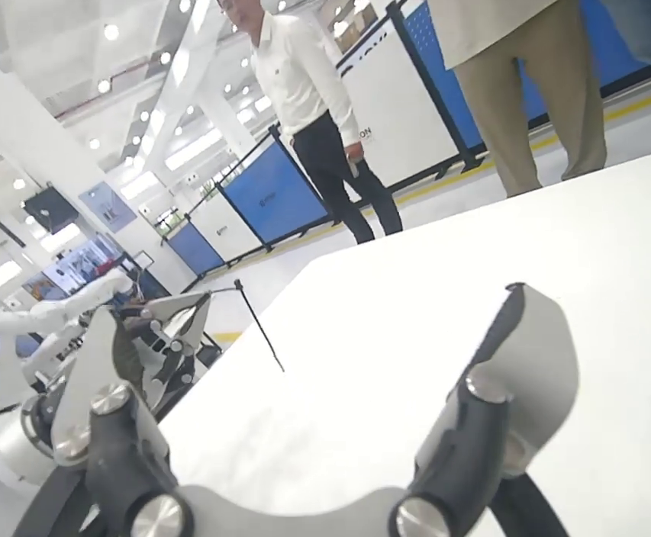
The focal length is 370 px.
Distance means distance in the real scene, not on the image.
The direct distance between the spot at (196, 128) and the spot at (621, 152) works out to 5.54 meters.
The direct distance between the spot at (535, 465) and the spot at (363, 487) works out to 0.12 meters.
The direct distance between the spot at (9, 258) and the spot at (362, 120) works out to 5.24 meters.
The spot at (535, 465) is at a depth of 0.21 meters.
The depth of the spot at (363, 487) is 0.26 meters.
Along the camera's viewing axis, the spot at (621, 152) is 1.59 meters out.
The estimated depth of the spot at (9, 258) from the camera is 4.58 meters.
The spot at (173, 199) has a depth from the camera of 5.48 meters.
